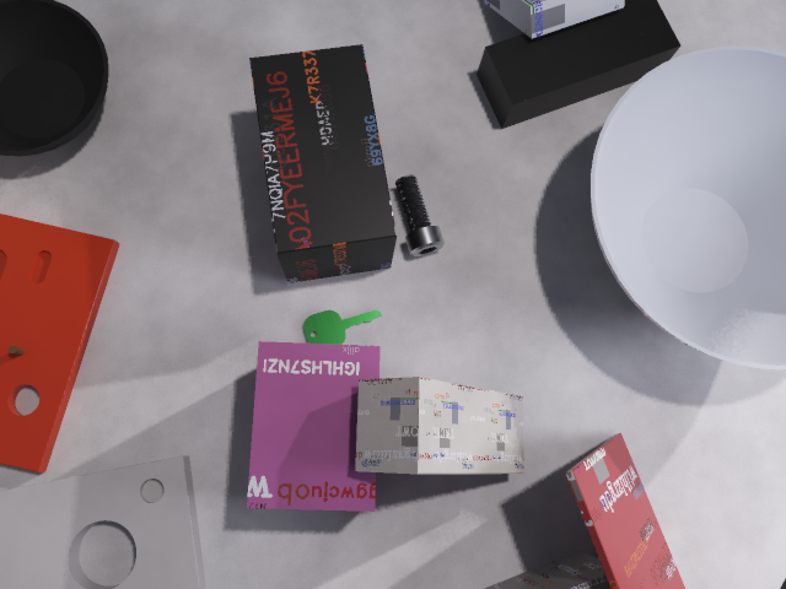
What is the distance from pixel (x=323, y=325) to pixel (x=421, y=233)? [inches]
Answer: 3.6 in
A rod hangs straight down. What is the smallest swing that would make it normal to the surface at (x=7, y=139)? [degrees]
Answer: 43°
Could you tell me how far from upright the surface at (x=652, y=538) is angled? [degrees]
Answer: 35°
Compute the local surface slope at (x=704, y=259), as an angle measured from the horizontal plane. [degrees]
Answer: 0°
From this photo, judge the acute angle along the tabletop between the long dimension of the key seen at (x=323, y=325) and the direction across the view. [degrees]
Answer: 18°
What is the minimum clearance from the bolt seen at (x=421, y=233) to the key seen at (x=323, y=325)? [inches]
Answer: 1.8 in
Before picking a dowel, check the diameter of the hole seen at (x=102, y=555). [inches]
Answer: 1.6 in
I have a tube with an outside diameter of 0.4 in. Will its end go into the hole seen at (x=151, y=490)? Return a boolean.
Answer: true
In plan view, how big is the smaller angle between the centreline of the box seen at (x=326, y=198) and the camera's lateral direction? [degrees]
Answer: 80°
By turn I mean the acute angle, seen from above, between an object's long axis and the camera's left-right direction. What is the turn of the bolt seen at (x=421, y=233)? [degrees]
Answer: 73°
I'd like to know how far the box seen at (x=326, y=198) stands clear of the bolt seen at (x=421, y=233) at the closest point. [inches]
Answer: 0.5 in
